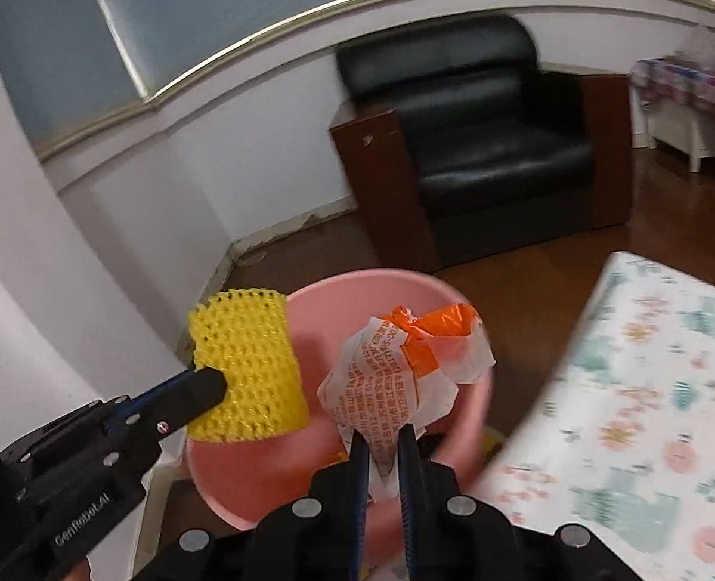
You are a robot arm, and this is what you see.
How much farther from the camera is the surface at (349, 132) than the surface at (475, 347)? 29.4 inches
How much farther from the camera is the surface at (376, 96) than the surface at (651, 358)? 42.9 inches
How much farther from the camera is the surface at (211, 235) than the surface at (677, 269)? 36.1 inches
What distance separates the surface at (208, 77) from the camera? 53.4 inches
